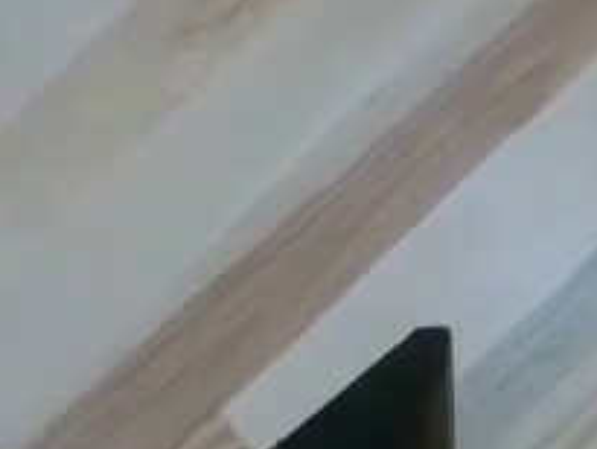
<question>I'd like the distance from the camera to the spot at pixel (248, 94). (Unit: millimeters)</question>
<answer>323 mm</answer>
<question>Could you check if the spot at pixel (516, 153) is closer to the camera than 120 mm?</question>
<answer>no</answer>
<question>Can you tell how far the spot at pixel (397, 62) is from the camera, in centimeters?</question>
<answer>30.6 cm</answer>
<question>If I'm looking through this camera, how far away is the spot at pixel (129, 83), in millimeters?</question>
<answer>340 mm</answer>
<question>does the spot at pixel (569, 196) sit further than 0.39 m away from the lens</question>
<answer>no</answer>
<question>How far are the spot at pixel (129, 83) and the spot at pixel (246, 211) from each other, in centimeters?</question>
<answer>6.5 cm</answer>
